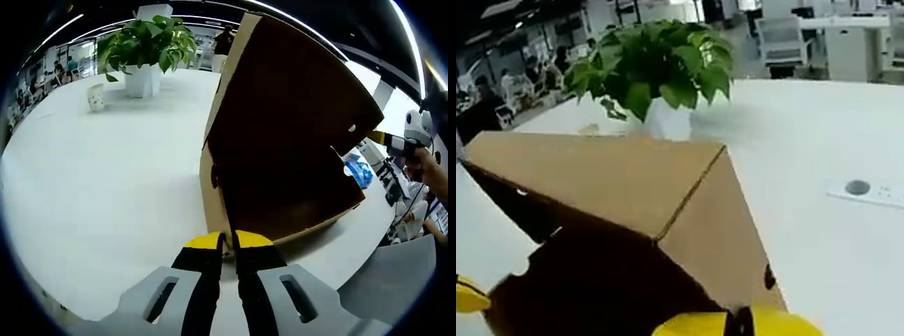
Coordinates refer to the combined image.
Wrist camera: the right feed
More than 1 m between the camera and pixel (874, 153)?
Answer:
No.
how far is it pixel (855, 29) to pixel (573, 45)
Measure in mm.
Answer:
5273 mm.
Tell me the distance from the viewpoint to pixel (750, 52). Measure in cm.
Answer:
428.8 cm.
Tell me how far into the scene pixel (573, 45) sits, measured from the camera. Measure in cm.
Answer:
586.3 cm.
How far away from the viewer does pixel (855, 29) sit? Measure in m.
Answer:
2.460 m.
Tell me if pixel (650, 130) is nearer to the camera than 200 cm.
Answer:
Yes.
